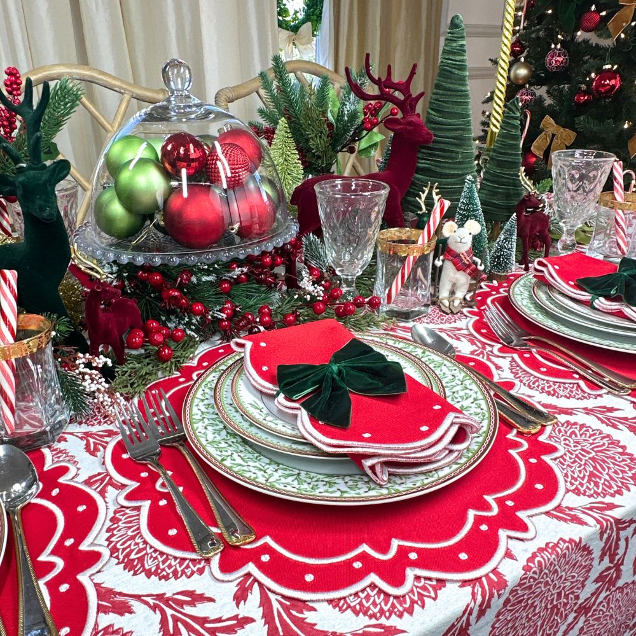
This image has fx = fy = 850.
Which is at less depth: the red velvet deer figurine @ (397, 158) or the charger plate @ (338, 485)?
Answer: the charger plate
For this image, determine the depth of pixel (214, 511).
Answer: 721 millimetres
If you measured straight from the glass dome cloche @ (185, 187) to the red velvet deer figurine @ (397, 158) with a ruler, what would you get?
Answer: 343 millimetres
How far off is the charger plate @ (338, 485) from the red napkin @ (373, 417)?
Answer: 68 millimetres
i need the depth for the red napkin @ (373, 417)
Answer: 749 millimetres
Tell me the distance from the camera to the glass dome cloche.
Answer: 981 millimetres
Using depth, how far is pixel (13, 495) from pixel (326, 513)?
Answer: 272 millimetres
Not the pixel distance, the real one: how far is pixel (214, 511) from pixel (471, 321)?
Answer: 474 millimetres
